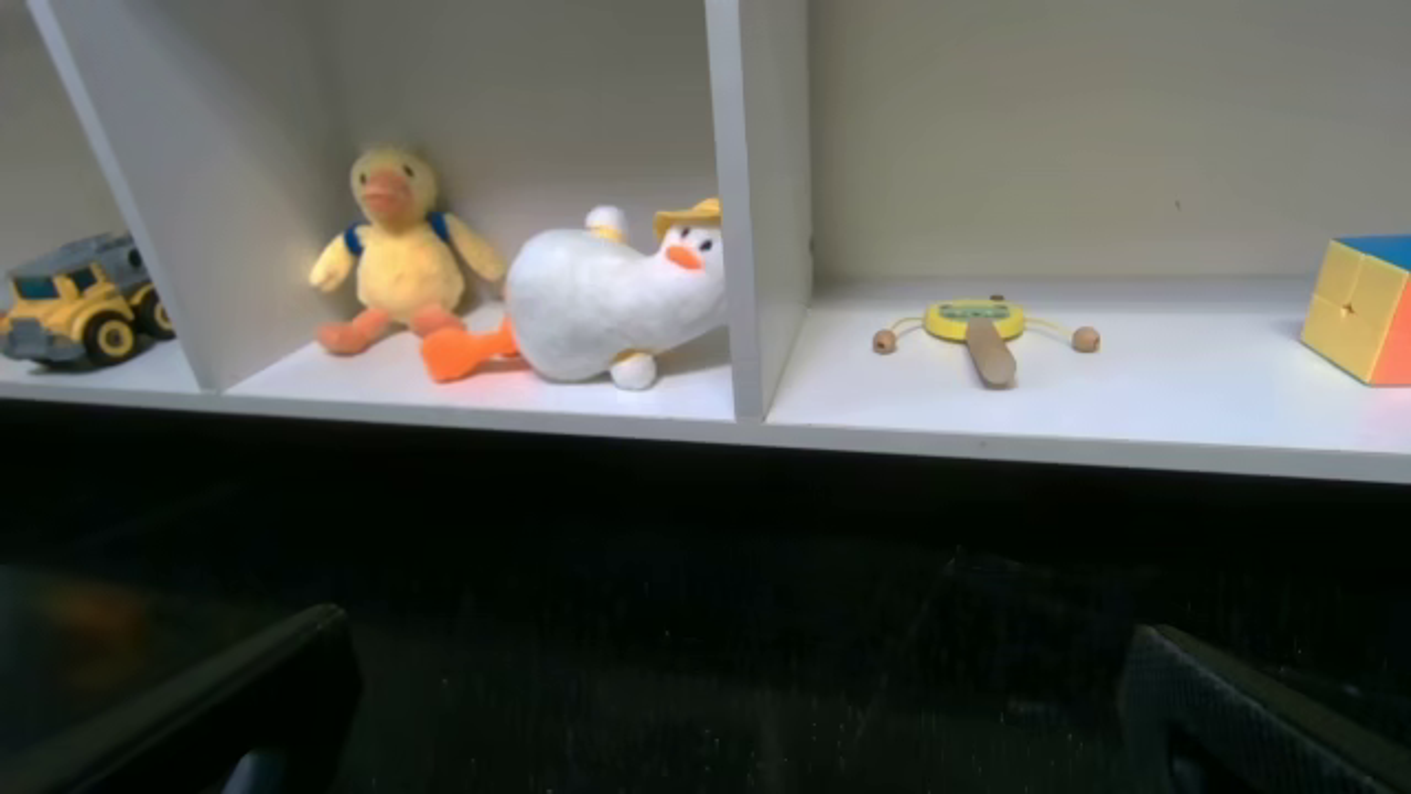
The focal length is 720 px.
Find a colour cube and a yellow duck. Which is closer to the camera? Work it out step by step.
Colour cube: at (1365, 312), depth ≈ 30.5 cm
Yellow duck: at (400, 248), depth ≈ 45.0 cm
Compare the depths: 30.5 < 45.0
Answer: colour cube
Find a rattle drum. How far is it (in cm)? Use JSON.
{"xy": [982, 331], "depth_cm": 36.2}
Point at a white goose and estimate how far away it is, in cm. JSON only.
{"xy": [607, 298], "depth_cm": 34.3}
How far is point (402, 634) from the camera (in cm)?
35.3
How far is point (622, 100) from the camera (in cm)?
44.4
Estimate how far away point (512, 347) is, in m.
0.391
